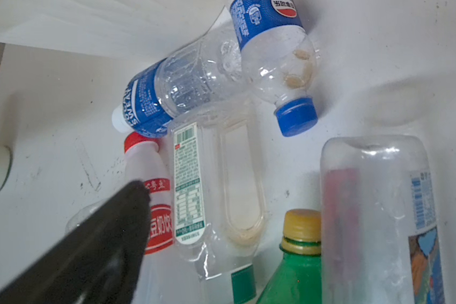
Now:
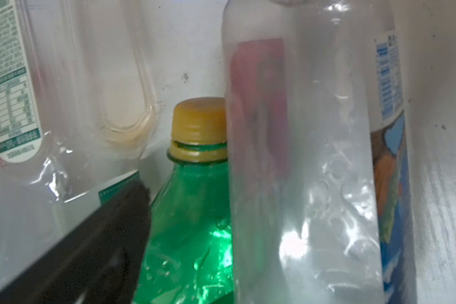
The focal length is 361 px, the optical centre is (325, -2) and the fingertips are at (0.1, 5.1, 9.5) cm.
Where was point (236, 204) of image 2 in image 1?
[325, 285]
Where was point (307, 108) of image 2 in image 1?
[371, 219]
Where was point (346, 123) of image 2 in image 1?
[394, 231]
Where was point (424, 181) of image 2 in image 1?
out of view
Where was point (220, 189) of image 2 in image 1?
[315, 276]
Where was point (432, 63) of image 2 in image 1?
out of view
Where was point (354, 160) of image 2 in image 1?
[399, 256]
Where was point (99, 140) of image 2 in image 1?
[224, 237]
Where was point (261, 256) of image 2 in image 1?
out of view
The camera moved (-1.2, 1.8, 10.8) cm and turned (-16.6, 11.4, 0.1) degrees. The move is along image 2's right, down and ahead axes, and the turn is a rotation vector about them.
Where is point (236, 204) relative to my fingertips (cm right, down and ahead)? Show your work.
Match in image 1: (325, 285)
Lens distortion: small, but non-square pixels can throw off triangulation
Depth ~ 13.4 cm
Right of the camera ~ -3.3 cm
Down from the camera ~ 7.1 cm
From the fingertips = (right, down, depth) - fingertips = (-3.3, 7.1, 13.4) - (0.1, 5.1, 9.5) = (-3.4, 2.0, 3.9) cm
Between the fingers? no
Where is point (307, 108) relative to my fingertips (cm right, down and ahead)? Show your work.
Match in image 1: (371, 219)
Lens distortion: small, but non-square pixels can throw off triangulation
Depth ~ 12.5 cm
Right of the camera ~ -0.6 cm
Down from the camera ~ 3.5 cm
From the fingertips = (right, down, depth) - fingertips = (-0.6, 3.5, 12.5) - (0.1, 5.1, 9.5) = (-0.7, -1.6, 3.0) cm
Between the fingers? no
